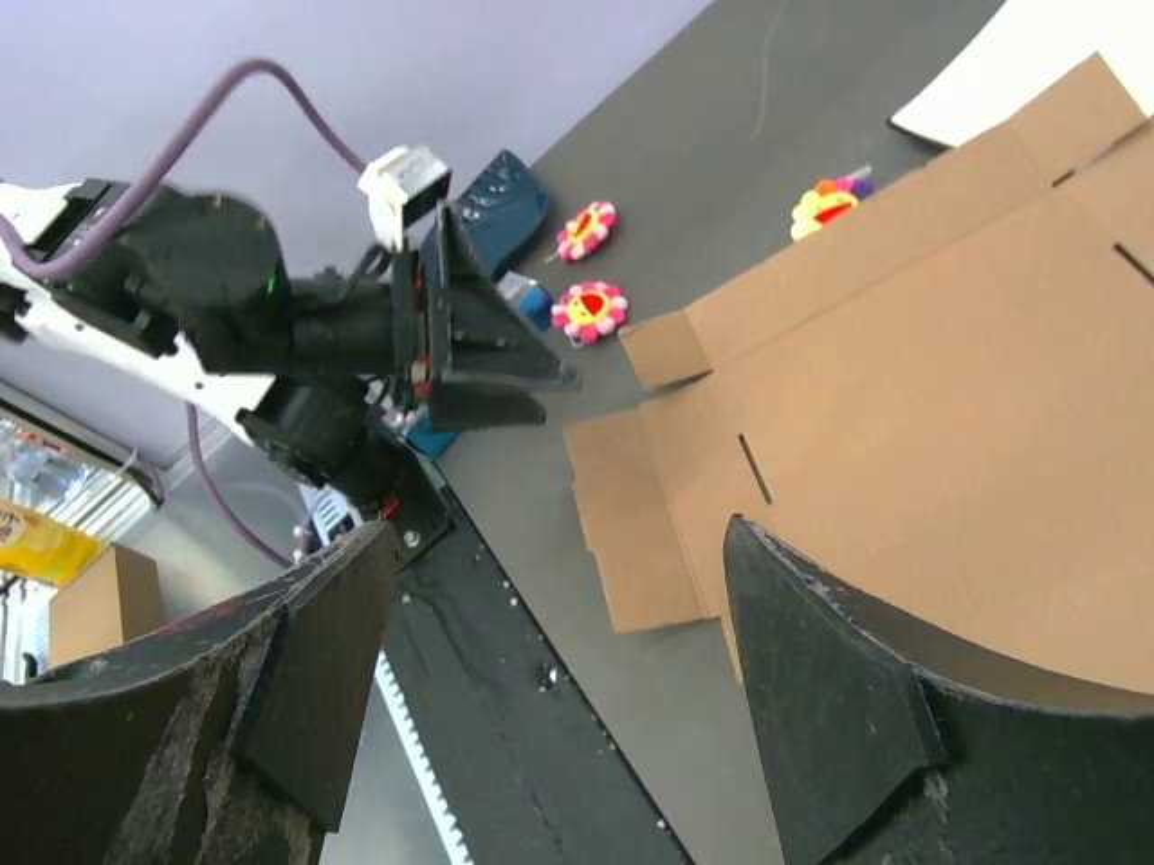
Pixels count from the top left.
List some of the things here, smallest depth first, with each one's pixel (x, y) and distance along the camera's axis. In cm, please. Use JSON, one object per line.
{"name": "brown cardboard box", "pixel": [940, 395], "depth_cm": 45.4}
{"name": "white paper sheet", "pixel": [1028, 45], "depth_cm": 54.6}
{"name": "colorful flower toy", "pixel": [830, 199], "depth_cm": 55.6}
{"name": "colorful flower toy", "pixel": [588, 312], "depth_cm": 62.3}
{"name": "brown cardboard box", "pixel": [116, 600], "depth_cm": 66.3}
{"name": "colorful flower toy", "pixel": [594, 224], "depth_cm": 67.5}
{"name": "yellow bottle", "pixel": [33, 545], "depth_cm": 74.9}

